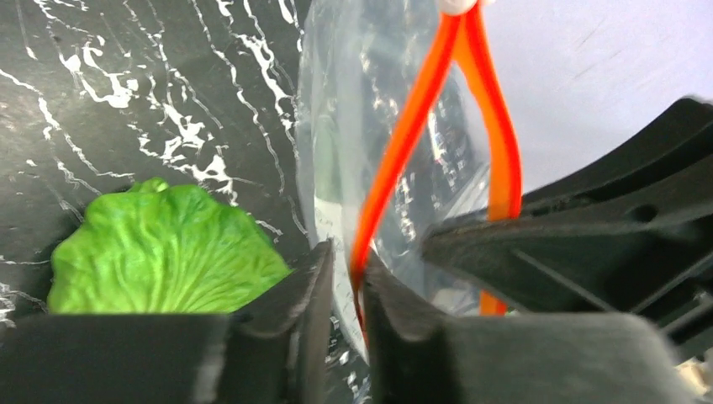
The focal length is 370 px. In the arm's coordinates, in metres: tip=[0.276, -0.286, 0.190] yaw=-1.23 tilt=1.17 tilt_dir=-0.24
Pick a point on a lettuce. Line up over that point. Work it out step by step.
Lettuce: at (166, 252)
Where the gripper would land: (216, 238)
Error right in the picture: about -0.025 m
Error up in the picture: about -0.006 m
Picture right, in the arm's axes = (cos(yaw), sin(yaw)) = (cos(-1.23), sin(-1.23)) = (0.334, -0.942)
Picture up, in the arm's axes = (-sin(yaw), cos(yaw)) = (0.942, 0.334)
Move = error right * picture right + error up * picture up = -0.025 * (0.334, -0.942) + (-0.006) * (0.942, 0.334) = (-0.014, 0.022) m
Goal = tip + move = (0.276, -0.286) + (-0.014, 0.022) = (0.262, -0.264) m
Distance to move = sqrt((-0.014)^2 + 0.022^2) = 0.026 m
Already lined up (within 0.02 m)? 0.026 >= 0.02, so no
